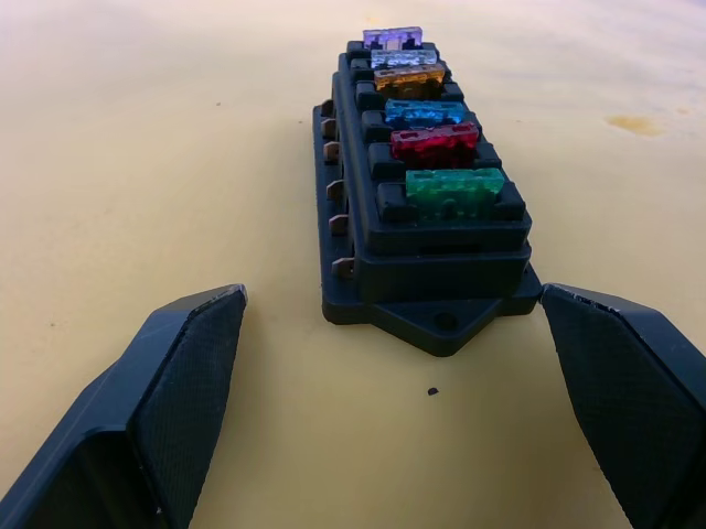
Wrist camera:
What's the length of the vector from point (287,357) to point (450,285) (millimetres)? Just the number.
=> 41
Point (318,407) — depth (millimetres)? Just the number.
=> 94
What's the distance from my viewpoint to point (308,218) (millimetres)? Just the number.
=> 136
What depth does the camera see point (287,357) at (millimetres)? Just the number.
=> 102
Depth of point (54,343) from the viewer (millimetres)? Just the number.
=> 101
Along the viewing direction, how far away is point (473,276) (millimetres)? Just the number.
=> 98
